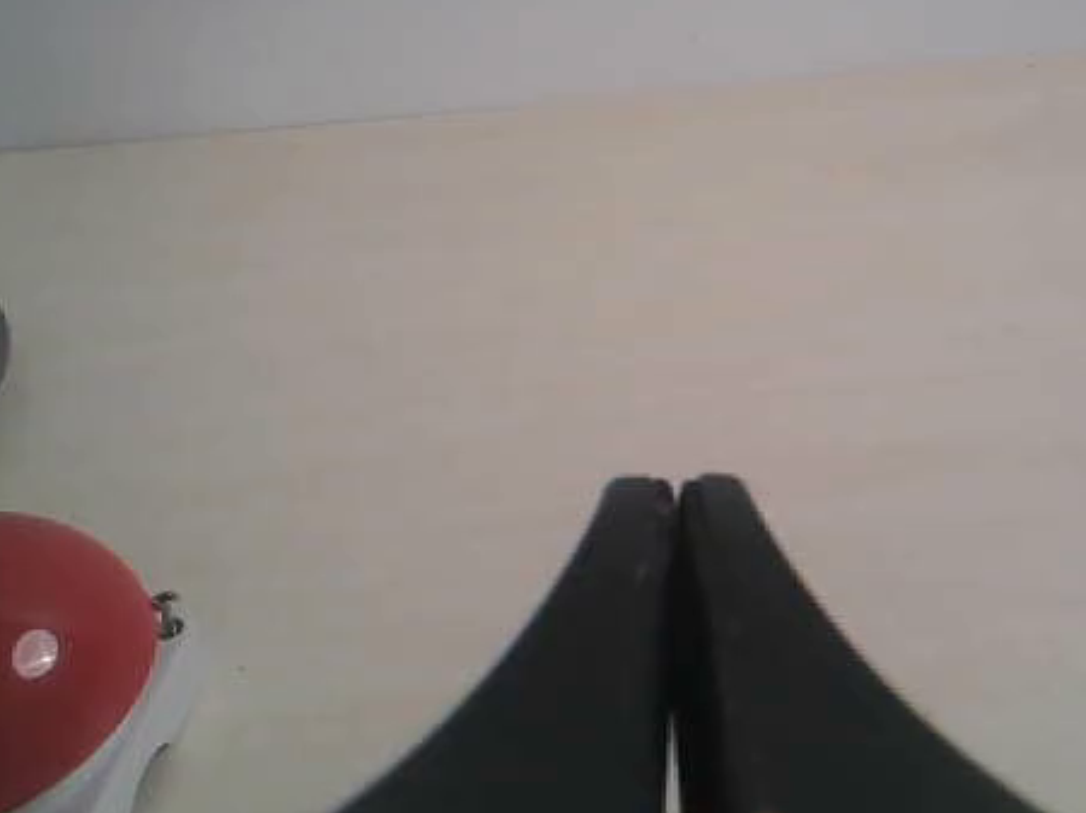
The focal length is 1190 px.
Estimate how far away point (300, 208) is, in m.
0.597
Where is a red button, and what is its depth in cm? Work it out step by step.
Pixel: (27, 623)
Edge pixels: (28, 517), (28, 799)
Span in the image = 799 − 517 = 282 px
Real span ≈ 7.0 cm
Distance from the camera = focal length × real span ÷ span in the image = 1190 × 7.0 ÷ 282 = 29.5 cm
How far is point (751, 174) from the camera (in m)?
0.618
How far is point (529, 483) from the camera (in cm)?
41.8
